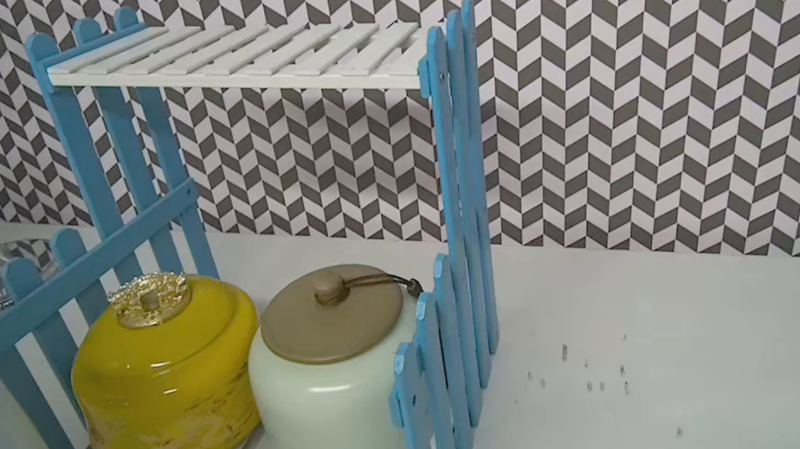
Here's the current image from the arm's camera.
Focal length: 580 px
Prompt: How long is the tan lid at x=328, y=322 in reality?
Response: Approx. 3.8 inches.

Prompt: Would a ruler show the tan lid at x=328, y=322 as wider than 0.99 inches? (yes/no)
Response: Yes.

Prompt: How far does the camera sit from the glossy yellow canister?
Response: Approx. 15.3 inches.

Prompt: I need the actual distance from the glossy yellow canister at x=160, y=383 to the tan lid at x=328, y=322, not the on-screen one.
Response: Approx. 4.7 inches.

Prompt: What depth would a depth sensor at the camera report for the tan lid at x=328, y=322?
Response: Approx. 15.1 inches.

